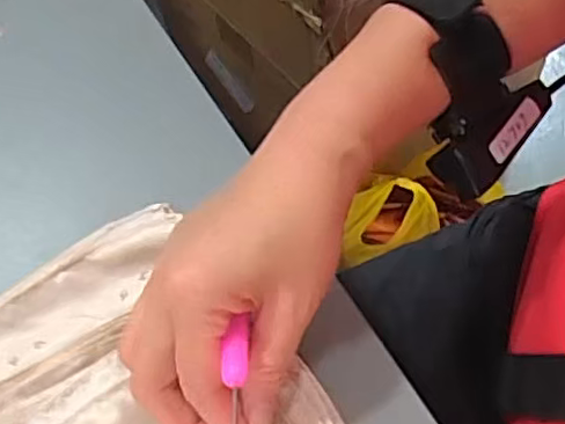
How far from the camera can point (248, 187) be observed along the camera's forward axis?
0.315 meters

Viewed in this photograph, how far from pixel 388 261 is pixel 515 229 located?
98 mm

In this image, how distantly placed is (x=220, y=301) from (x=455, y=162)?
0.456ft

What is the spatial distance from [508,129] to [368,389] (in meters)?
0.149

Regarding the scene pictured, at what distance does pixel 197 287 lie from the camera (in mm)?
295

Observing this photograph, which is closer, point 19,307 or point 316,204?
point 316,204

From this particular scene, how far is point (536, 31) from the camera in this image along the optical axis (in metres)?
0.342

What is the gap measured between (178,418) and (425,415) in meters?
0.120

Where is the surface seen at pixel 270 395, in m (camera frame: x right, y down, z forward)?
(-0.004, 0.079, 0.326)

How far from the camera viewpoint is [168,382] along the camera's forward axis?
0.325 m

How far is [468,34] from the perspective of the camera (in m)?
0.321

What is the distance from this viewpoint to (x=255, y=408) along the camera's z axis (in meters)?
0.326

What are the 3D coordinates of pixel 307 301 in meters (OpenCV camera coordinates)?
(0.012, 0.037, 0.312)

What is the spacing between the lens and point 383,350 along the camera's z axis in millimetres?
371

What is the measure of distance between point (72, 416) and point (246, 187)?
0.137 m

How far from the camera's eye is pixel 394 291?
509 millimetres

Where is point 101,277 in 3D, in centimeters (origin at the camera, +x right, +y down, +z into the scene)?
(-9.5, 3.3, 39.2)

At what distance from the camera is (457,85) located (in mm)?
334

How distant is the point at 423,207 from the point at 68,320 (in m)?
0.514
